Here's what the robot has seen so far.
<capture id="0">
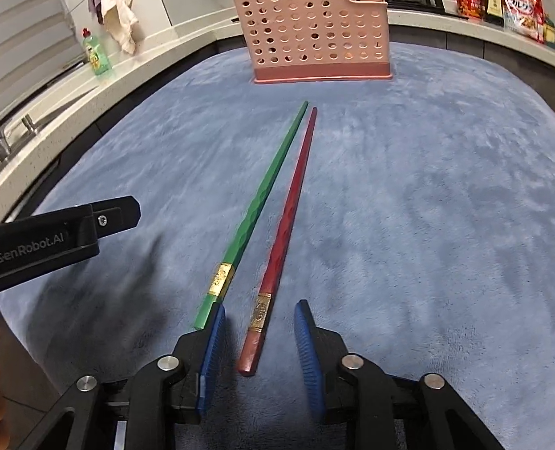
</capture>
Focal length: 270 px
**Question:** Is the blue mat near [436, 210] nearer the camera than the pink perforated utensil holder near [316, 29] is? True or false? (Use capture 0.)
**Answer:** true

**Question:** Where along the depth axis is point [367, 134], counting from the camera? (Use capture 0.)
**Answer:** 0.216 m

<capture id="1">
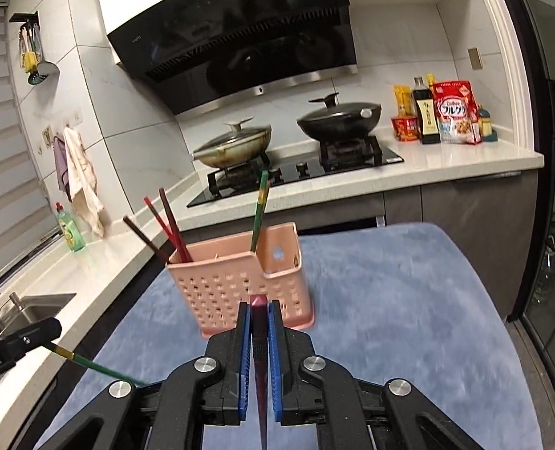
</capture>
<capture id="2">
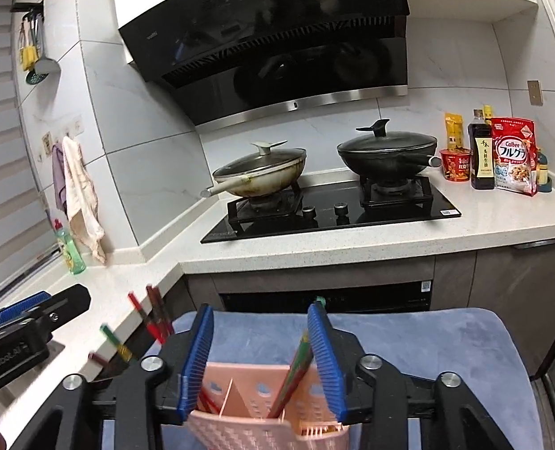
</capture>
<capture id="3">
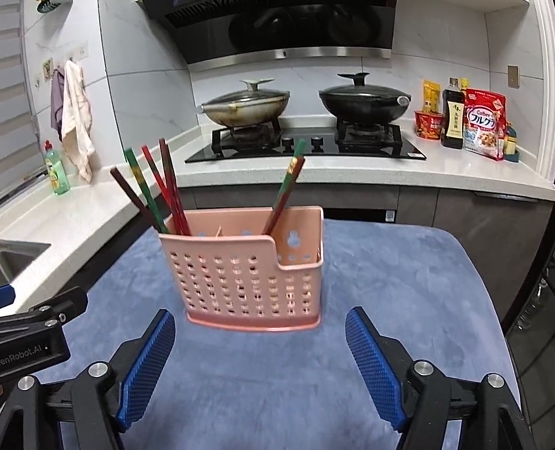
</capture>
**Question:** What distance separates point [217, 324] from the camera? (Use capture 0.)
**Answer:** 0.102 m

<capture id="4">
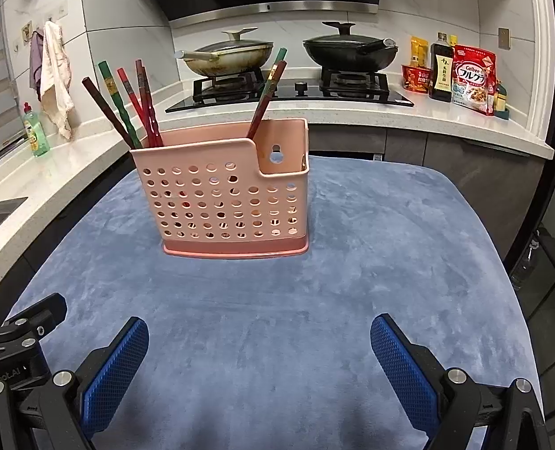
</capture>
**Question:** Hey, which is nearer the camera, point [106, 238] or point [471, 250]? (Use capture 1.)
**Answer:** point [471, 250]

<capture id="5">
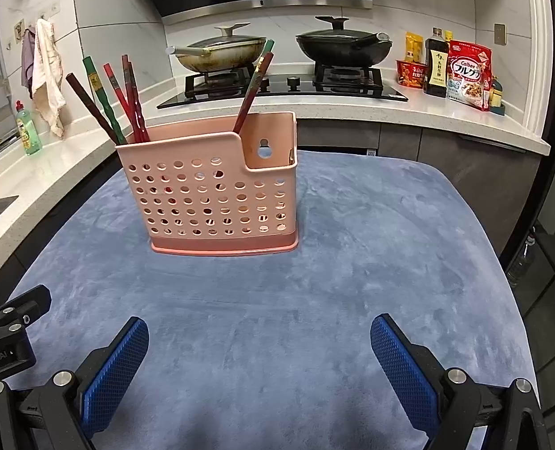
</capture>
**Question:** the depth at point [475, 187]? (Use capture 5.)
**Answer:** 0.707 m

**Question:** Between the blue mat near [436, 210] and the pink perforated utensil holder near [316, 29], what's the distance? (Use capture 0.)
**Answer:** 0.257 m

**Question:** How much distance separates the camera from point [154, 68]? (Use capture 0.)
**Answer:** 0.504 m

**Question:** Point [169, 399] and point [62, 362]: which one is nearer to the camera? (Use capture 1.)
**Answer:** point [169, 399]

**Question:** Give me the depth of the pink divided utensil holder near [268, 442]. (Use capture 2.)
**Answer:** 0.209 m

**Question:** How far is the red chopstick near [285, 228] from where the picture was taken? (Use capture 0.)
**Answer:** 0.158 m

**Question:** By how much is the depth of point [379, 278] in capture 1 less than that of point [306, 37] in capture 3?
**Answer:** 0.473 m

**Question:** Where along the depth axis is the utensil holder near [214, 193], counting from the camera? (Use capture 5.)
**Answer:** 0.269 m

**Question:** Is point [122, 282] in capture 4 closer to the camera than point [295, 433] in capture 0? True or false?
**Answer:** false

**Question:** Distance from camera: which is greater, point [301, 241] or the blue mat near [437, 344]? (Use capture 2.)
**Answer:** point [301, 241]

